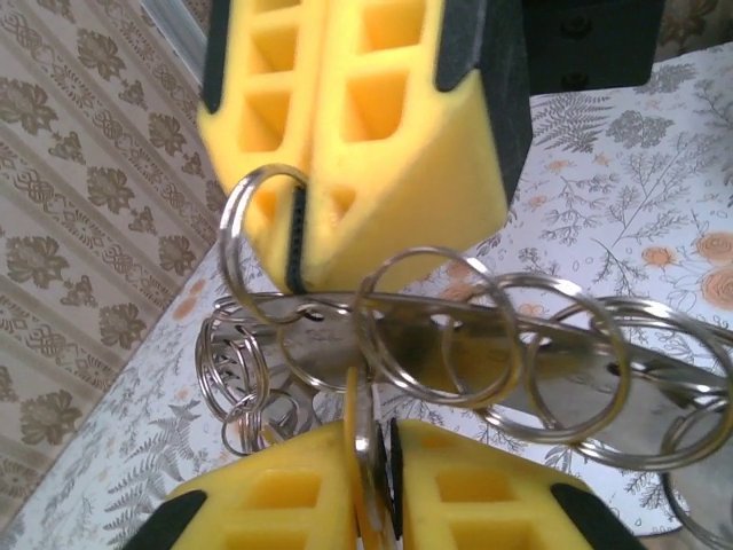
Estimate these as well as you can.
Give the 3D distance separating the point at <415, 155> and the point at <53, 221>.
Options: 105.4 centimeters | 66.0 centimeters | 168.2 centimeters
66.0 centimeters
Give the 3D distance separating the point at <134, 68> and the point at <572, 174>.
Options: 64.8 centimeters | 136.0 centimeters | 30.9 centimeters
64.8 centimeters
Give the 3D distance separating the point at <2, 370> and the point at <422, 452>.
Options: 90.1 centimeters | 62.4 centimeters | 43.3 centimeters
62.4 centimeters
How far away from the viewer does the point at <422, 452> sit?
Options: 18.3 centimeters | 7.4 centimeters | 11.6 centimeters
7.4 centimeters
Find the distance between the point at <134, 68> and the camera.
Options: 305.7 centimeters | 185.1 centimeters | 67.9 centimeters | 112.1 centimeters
67.9 centimeters
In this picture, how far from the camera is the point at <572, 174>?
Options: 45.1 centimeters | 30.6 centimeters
45.1 centimeters
